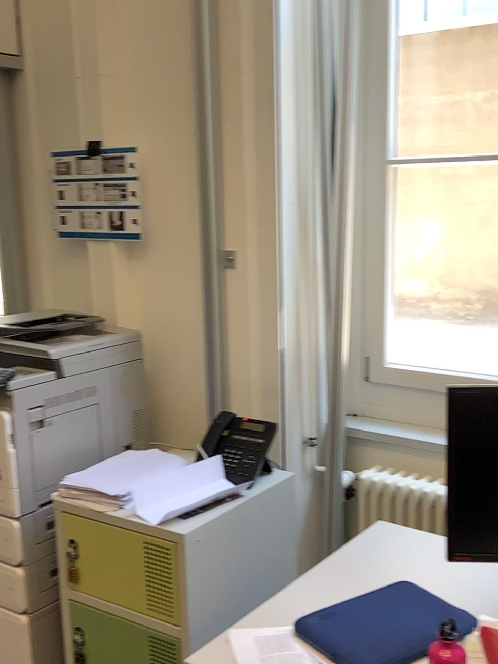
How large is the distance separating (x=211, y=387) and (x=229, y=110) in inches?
34.9

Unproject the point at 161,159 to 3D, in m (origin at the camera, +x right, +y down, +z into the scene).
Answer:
(-0.28, -0.55, 2.62)

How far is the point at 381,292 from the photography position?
2.76 meters

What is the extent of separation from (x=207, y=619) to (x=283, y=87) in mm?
1546

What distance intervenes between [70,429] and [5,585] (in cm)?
49

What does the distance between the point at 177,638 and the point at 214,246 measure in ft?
3.79

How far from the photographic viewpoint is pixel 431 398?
9.18 ft

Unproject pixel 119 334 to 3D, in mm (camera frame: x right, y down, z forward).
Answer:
(-420, 9, 2662)

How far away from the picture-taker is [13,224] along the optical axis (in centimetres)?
310

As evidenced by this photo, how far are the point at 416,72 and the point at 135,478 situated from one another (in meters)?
1.86

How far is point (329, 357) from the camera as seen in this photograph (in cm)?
258

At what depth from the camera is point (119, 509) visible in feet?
7.04

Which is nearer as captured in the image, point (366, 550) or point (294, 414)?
point (366, 550)

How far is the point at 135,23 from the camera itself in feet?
8.48

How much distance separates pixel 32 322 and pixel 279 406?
0.86 meters

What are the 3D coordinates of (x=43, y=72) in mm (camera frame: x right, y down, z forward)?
(-724, -919, 2920)

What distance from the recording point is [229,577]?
7.08ft

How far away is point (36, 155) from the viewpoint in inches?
117

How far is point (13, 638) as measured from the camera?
242cm
